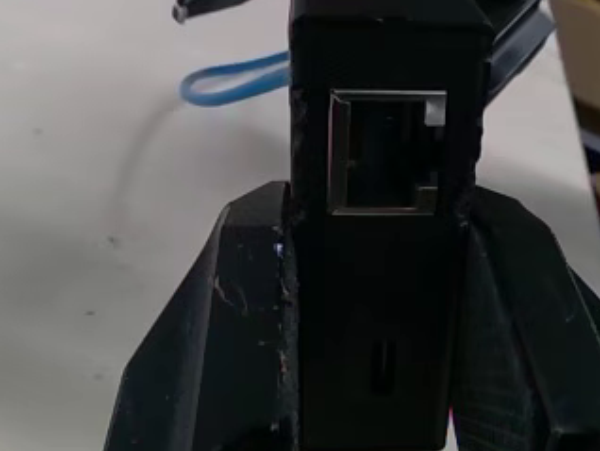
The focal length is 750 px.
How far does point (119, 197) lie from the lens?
0.275 meters

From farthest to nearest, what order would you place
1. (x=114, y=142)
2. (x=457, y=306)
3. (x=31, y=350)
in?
(x=114, y=142) > (x=31, y=350) > (x=457, y=306)

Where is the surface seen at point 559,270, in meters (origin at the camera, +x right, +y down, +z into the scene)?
(0.027, 0.005, 0.078)

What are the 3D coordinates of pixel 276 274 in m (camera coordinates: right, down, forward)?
(-0.002, 0.005, 0.077)

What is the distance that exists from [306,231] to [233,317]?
17mm

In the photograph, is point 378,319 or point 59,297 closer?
point 378,319

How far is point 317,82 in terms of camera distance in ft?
0.264

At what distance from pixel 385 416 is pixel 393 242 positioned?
0.077ft

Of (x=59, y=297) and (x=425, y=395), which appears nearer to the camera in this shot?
(x=425, y=395)

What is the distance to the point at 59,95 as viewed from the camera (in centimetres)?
30.6

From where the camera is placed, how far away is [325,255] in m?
0.085

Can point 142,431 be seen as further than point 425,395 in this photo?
No

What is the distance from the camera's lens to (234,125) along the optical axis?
329 mm

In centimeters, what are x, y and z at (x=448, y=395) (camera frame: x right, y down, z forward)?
(1.8, 2.0, 9.2)

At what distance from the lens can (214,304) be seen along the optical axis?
7.2 centimetres

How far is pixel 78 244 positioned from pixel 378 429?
179mm

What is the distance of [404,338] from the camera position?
8.8 cm

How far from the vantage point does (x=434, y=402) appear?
0.092m

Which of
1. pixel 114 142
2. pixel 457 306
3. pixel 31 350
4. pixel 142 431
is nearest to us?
pixel 142 431

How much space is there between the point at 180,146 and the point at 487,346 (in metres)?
0.244

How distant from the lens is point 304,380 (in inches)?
3.54

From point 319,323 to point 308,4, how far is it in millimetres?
37
